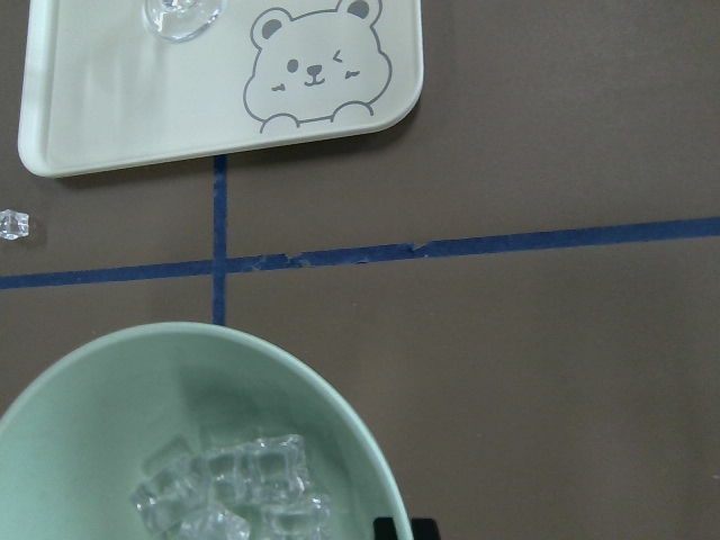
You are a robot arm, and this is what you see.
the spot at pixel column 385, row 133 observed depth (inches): 12.9
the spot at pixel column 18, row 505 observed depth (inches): 6.9
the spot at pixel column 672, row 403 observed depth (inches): 10.4
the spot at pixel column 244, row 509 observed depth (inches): 7.7
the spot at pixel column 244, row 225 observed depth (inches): 13.7
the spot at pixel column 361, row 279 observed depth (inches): 12.6
